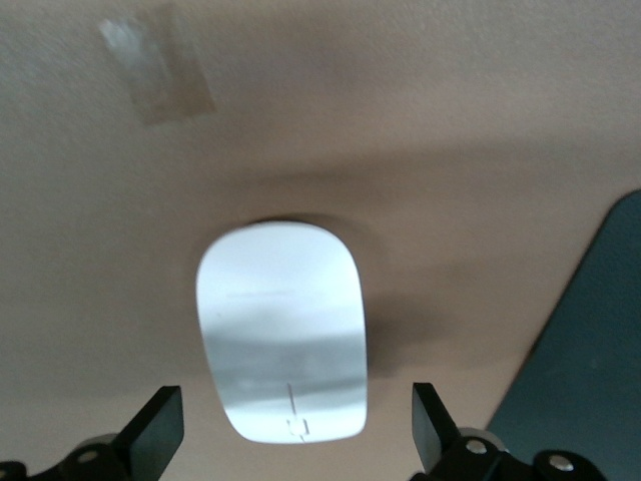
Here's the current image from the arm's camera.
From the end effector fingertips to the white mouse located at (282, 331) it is 40 mm.
